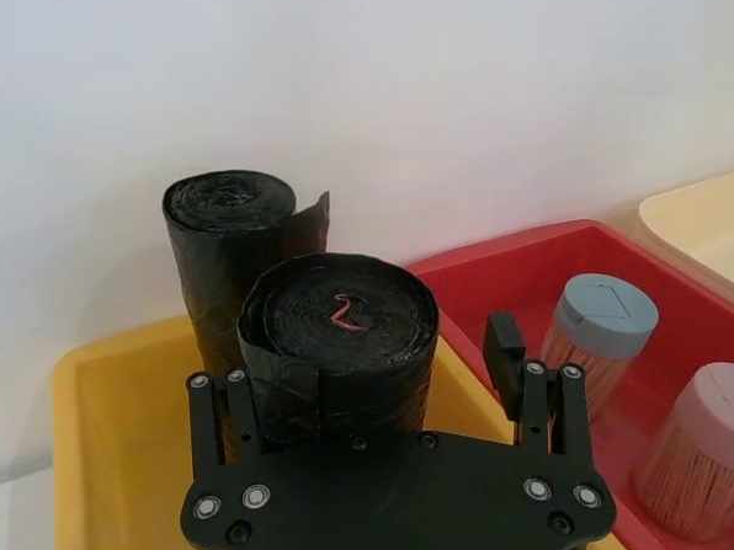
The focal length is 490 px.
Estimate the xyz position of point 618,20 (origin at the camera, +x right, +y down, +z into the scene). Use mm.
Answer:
(154, -156, 295)

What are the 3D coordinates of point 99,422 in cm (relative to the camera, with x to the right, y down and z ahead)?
(-14.0, 7.7, 25.1)

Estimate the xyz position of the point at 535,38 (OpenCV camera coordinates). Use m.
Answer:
(0.095, -0.134, 0.273)

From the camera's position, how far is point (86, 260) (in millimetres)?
228

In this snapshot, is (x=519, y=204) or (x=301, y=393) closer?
(x=301, y=393)

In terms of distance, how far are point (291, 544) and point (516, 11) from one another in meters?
0.27

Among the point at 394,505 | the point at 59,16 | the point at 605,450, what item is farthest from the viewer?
the point at 605,450

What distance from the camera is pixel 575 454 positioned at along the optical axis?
0.13 metres

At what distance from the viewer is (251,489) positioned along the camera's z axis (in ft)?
0.35

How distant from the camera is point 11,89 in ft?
0.59

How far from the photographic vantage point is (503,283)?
35.2 centimetres

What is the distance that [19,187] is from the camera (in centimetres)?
19.9

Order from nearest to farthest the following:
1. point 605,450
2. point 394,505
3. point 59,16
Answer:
point 394,505
point 59,16
point 605,450

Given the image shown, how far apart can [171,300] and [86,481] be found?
96mm

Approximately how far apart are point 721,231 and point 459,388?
0.41 m

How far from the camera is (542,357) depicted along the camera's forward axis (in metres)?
0.31

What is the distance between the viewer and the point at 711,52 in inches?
14.03

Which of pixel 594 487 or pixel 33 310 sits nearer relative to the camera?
pixel 594 487

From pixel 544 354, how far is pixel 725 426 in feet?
0.35

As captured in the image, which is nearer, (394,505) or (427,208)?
(394,505)

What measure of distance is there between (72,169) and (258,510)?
0.565 ft

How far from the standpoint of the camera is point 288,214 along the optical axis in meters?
0.17
